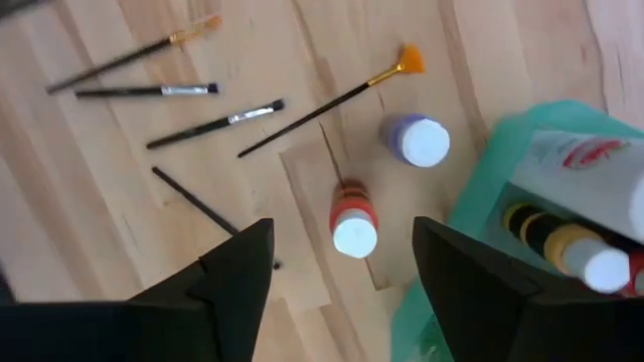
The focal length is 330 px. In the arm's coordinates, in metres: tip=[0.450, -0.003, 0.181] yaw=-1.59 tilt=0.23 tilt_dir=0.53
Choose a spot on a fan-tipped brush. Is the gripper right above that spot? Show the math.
Fan-tipped brush: at (332, 103)
Going straight down, the gripper lands at: (358, 165)
Offset right in the image ≈ -0.023 m
Offset up in the image ≈ 0.054 m
Image right, in the arm's axes = (cos(yaw), sin(yaw)) = (cos(-1.59), sin(-1.59)) = (-0.019, -1.000)
Image up, in the arm's axes = (-sin(yaw), cos(yaw)) = (1.000, -0.019)
Move = offset right × image right + offset up × image up = -0.023 × (-0.019, -1.000) + 0.054 × (1.000, -0.019) = (0.054, 0.022) m
Goal = tip + move = (0.450, -0.003) + (0.054, 0.022) = (0.504, 0.019) m
Length of the move = √(0.054² + 0.022²) = 0.058 m
Lined up (within 0.02 m)? 0.058 ≥ 0.02, so no
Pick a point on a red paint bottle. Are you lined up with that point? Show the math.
Red paint bottle: at (353, 221)
Going straight down, the gripper lands at: (358, 165)
Offset right in the image ≈ -0.002 m
Offset up in the image ≈ -0.022 m
Image right, in the arm's axes = (cos(yaw), sin(yaw)) = (cos(-1.59), sin(-1.59)) = (-0.019, -1.000)
Image up, in the arm's axes = (-sin(yaw), cos(yaw)) = (1.000, -0.019)
Move = offset right × image right + offset up × image up = -0.002 × (-0.019, -1.000) + (-0.022) × (1.000, -0.019) = (-0.022, 0.002) m
Goal = tip + move = (0.450, -0.003) + (-0.022, 0.002) = (0.428, -0.001) m
Length of the move = √((-0.022)² + 0.002²) = 0.022 m
Lined up (within 0.02 m)? 0.022 ≥ 0.02, so no
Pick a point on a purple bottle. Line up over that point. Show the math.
Purple bottle: at (417, 140)
Going straight down, the gripper lands at: (358, 165)
Offset right in the image ≈ 0.033 m
Offset up in the image ≈ 0.027 m
Image right, in the arm's axes = (cos(yaw), sin(yaw)) = (cos(-1.59), sin(-1.59)) = (-0.019, -1.000)
Image up, in the arm's axes = (-sin(yaw), cos(yaw)) = (1.000, -0.019)
Move = offset right × image right + offset up × image up = 0.033 × (-0.019, -1.000) + 0.027 × (1.000, -0.019) = (0.026, -0.034) m
Goal = tip + move = (0.450, -0.003) + (0.026, -0.034) = (0.476, -0.037) m
Length of the move = √(0.026² + (-0.034)²) = 0.043 m
Lined up already (within 0.02 m)? 0.043 ≥ 0.02, so no
